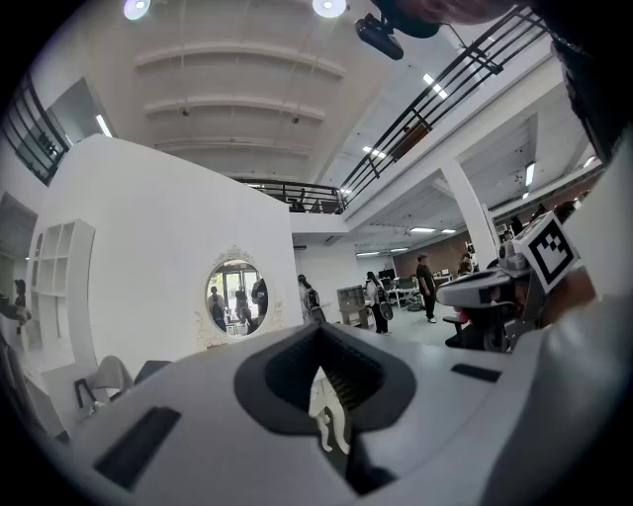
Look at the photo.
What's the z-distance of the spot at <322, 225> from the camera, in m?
I'd say 3.210 m.
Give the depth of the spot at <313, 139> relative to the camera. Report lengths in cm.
Around 438.8 cm.
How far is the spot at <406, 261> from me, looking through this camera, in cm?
Roughly 597.5 cm.
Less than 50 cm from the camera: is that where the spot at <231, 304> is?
nope
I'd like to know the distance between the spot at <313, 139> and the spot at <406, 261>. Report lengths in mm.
About 6076 mm.
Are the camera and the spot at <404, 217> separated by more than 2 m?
yep
